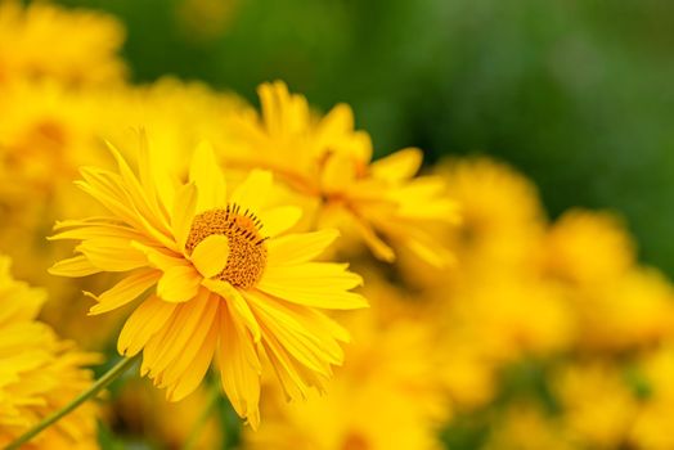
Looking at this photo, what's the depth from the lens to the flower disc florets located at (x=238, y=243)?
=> 39.9 cm.
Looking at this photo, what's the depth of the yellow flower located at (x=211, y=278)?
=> 38.4 cm.
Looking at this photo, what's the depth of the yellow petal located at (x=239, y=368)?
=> 37.5 cm.
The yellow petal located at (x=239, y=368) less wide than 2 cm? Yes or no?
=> Yes.
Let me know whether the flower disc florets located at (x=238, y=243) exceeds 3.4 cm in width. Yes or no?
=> No.
